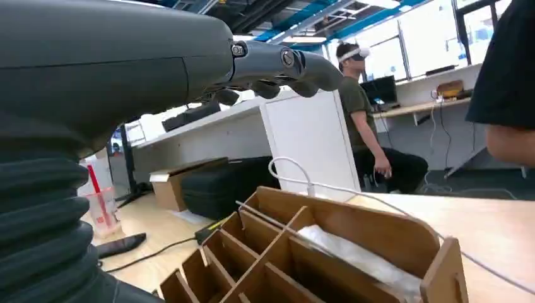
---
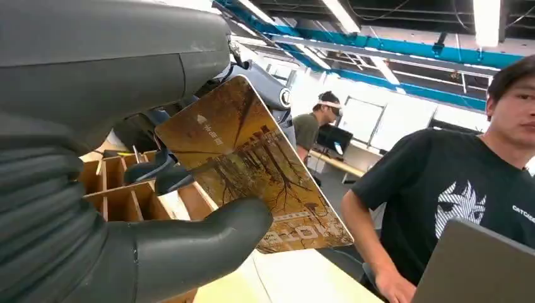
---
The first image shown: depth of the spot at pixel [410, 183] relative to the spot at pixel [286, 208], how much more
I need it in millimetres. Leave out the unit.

1639

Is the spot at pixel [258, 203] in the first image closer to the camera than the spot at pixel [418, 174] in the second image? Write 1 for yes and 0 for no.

1

